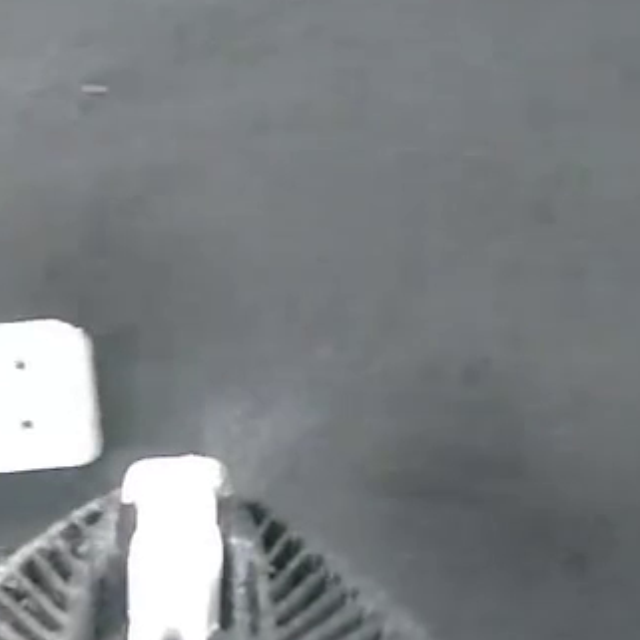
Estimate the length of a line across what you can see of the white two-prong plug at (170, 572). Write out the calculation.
Real size ≈ 1.2 cm
Edges: (126, 572), (222, 572)
Apparent size = 222 - 126 = 96 px
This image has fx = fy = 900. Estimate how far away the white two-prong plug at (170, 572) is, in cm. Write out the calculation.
Depth = focal length × real size / apparent size = 900 × 1.2 / 96 = 11.2 cm
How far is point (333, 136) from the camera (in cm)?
20.1
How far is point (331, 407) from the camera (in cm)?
19.6
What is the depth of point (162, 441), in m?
0.198
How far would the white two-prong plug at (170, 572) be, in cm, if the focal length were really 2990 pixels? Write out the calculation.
Depth = focal length × real size / apparent size = 2990 × 1.2 / 96 = 37.4 cm
